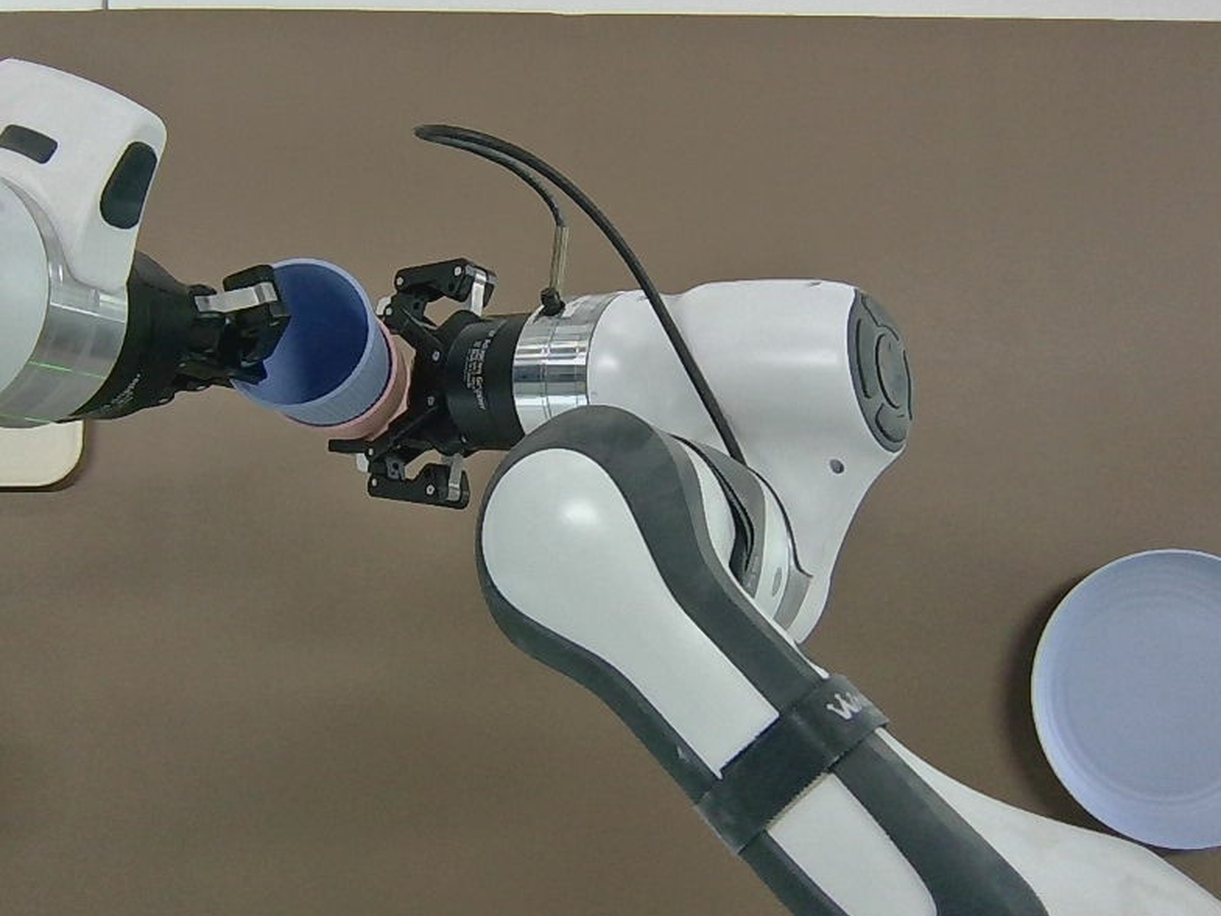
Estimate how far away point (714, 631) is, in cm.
35.9
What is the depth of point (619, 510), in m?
0.378
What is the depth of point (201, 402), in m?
0.869
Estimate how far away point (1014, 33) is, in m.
0.901
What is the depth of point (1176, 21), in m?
0.901
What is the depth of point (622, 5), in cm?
90.6
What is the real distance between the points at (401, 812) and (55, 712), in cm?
28.2
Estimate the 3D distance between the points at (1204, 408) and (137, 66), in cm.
92.0
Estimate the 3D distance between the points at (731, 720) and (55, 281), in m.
0.265
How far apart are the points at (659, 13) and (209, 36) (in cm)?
37.8
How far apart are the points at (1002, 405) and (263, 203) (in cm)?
62.7
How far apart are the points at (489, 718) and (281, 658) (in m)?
0.172
